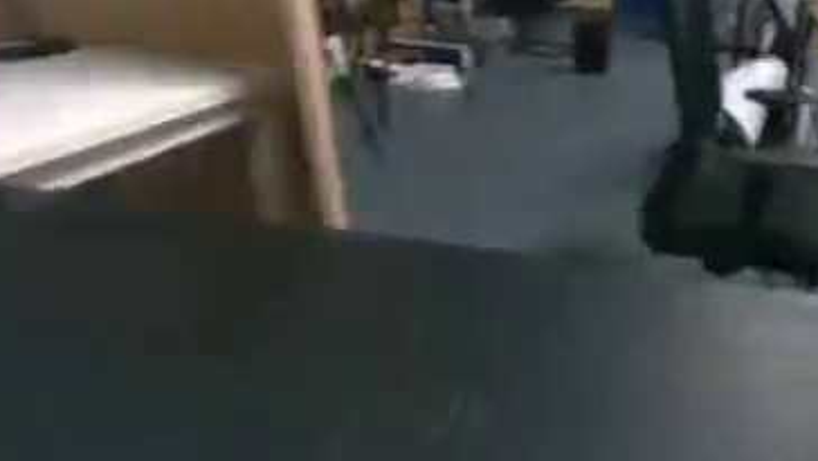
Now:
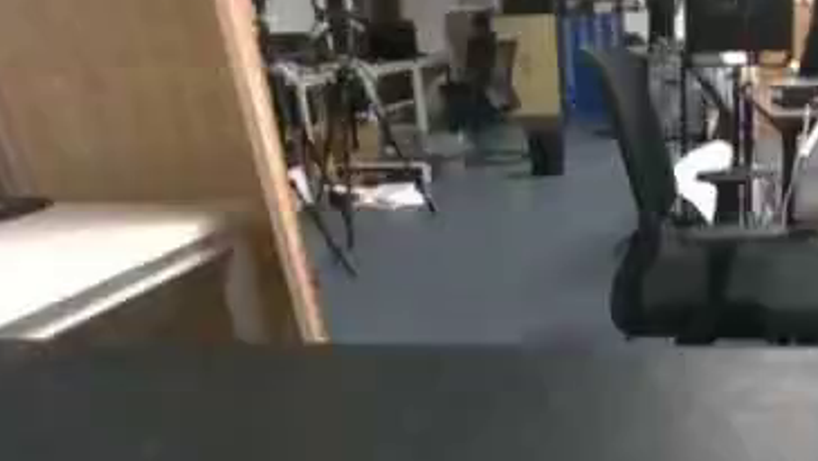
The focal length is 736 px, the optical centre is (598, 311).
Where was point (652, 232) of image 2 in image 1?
[692, 148]
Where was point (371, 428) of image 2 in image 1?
[376, 329]
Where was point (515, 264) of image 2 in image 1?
[547, 162]
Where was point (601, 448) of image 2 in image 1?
[610, 381]
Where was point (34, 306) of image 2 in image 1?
[52, 153]
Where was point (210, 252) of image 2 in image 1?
[235, 118]
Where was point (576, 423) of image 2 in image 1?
[588, 350]
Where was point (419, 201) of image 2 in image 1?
[455, 85]
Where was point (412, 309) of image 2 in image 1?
[438, 196]
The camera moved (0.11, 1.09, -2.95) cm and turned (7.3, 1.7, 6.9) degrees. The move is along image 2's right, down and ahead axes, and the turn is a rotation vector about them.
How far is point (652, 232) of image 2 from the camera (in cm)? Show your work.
In image 1: (692, 148)
Lens distortion: small
Without the rotation = (692, 148) rotated by (-7.3, -1.7, -6.9) degrees = (654, 236)
Shift in y = 236 - 232 = 4 px, too small to triangulate
Depth by eye ~ 161.7 cm
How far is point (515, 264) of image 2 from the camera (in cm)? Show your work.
In image 1: (547, 162)
Lens distortion: small
Without the rotation = (547, 162) rotated by (-7.3, -1.7, -6.9) degrees = (514, 266)
Shift in y = 266 - 264 = 2 px, too small to triangulate
Depth by eye ~ 358.1 cm
